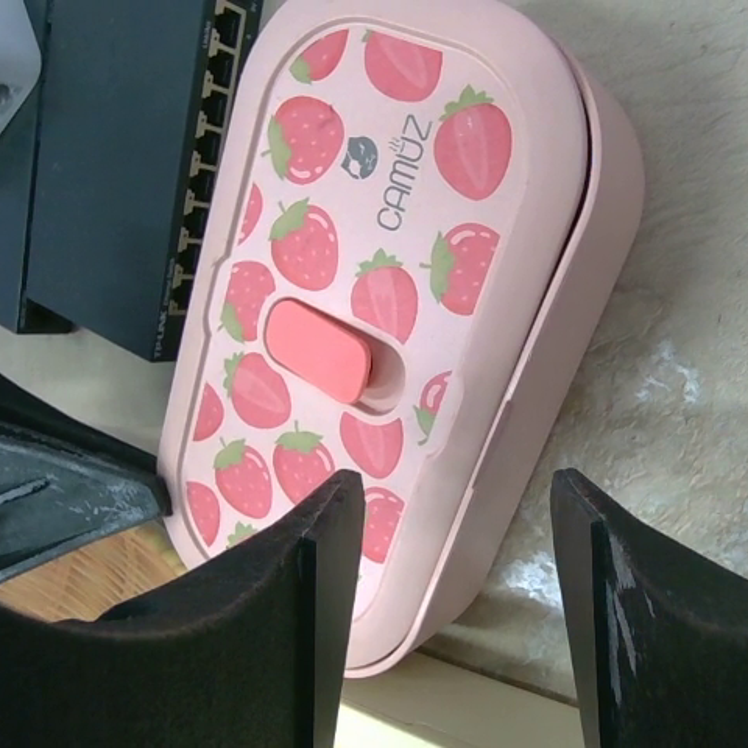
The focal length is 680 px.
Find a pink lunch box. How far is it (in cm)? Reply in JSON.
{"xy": [427, 201], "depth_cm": 15.9}
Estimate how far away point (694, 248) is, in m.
0.18
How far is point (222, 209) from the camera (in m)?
0.19
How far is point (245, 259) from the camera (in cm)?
19.1
